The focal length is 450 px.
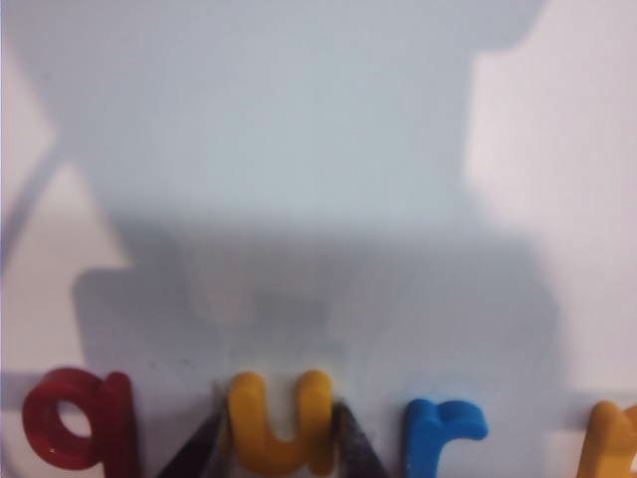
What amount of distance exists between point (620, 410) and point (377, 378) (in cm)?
5.2

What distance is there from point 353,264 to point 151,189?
0.137ft

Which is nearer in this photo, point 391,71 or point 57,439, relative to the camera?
point 391,71

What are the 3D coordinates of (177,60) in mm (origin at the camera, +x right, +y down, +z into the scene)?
(-26, -31, 79)

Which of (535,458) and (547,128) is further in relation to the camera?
(535,458)

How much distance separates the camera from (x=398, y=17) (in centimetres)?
7.5

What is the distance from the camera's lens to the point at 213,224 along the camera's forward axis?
0.089 m

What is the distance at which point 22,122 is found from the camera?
84 millimetres

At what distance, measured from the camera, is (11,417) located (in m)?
0.106

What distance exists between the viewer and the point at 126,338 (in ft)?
0.321

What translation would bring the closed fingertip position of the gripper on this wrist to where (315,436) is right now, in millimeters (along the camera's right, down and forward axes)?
(7, 6, 2)

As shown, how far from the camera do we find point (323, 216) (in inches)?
3.43

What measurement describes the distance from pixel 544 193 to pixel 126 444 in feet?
0.340

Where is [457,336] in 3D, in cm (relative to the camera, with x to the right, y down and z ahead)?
(2.8, 2.0, 9.4)

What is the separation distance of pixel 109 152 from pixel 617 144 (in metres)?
0.092

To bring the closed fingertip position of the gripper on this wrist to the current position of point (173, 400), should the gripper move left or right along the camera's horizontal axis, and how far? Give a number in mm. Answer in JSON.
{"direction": "left", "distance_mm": 25}

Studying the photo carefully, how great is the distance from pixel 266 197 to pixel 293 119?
0.051ft

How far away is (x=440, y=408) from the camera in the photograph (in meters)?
0.098

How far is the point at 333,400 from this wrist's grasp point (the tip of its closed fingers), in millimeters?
12

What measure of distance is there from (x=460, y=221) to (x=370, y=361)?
0.116 ft

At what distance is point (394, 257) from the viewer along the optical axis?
8.9 cm

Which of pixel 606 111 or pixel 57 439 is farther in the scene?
pixel 57 439

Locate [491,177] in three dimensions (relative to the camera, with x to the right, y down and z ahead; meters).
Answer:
(0.031, -0.011, 0.083)

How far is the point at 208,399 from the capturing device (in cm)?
10.2
